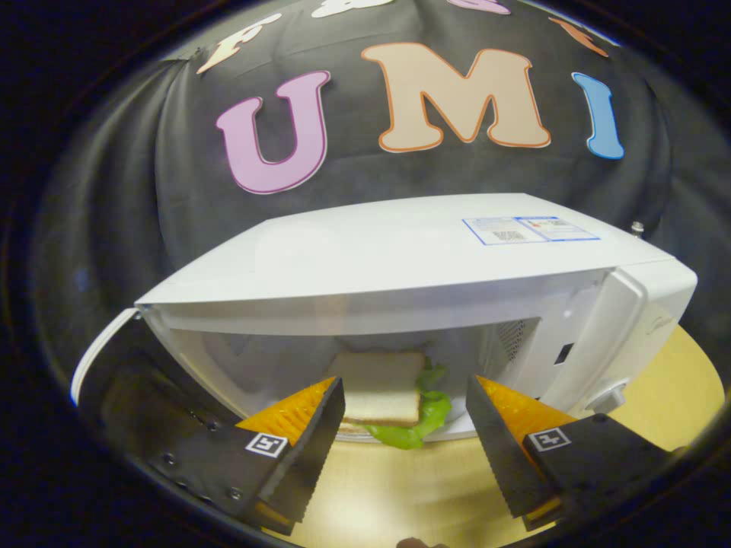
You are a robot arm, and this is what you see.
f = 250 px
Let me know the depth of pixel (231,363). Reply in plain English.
Close to 234 mm.
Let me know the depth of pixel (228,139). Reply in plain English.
Close to 424 mm.
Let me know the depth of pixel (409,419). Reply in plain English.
Close to 180 mm.
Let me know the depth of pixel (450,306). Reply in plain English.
Close to 95 mm.
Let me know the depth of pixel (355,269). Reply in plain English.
Close to 118 mm.
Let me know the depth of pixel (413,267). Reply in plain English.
Close to 109 mm.
